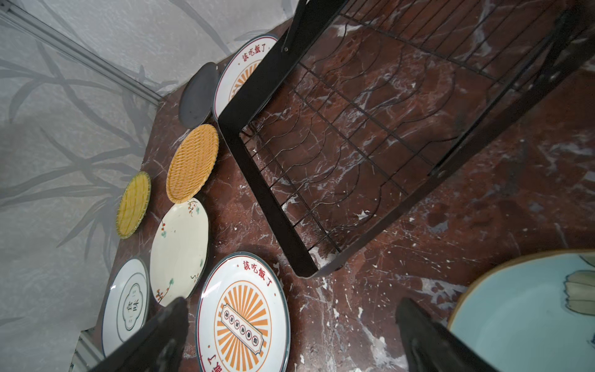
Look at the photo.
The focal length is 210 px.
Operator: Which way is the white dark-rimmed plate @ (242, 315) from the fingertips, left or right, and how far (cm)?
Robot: 6.6 centimetres left
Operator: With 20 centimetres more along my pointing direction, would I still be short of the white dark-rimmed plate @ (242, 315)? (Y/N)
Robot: N
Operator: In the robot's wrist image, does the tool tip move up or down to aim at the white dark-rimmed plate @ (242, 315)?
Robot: down
